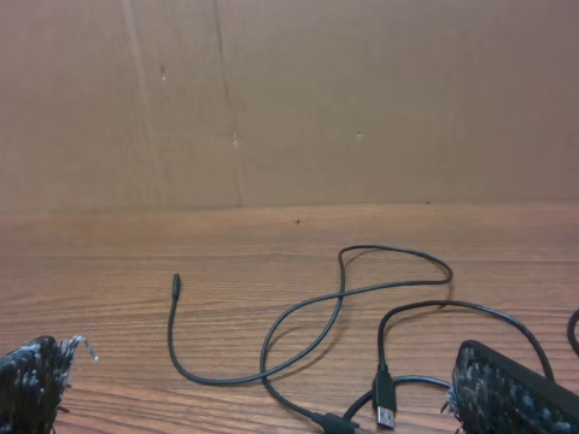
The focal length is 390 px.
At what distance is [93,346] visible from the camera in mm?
374

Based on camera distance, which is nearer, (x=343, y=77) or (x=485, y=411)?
(x=485, y=411)

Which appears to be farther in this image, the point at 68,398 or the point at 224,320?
the point at 224,320

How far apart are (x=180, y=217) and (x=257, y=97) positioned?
9.17 inches

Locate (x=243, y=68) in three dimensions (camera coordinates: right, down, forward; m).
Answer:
(-0.069, -0.219, 0.571)

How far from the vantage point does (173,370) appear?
340mm

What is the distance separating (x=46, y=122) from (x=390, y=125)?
570 millimetres

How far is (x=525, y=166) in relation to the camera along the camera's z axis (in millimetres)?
580

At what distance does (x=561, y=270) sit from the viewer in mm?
431

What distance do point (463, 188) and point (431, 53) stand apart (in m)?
0.20

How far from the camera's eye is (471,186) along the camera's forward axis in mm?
602

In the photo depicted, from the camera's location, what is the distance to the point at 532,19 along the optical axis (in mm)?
504

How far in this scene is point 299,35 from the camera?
544 mm

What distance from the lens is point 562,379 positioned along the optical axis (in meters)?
0.31

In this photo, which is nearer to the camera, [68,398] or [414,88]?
[68,398]

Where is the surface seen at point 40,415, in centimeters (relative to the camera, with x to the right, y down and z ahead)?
(-5.5, 4.4, 8.3)

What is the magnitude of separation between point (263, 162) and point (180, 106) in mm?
157
